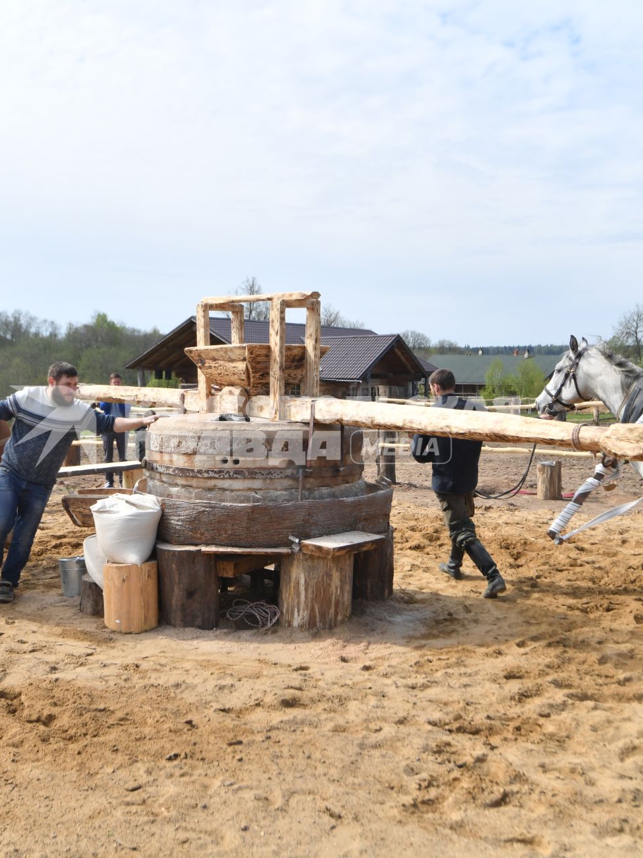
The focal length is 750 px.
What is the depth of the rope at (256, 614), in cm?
526.2
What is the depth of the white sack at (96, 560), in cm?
525.8
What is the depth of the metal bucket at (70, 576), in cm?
578.9
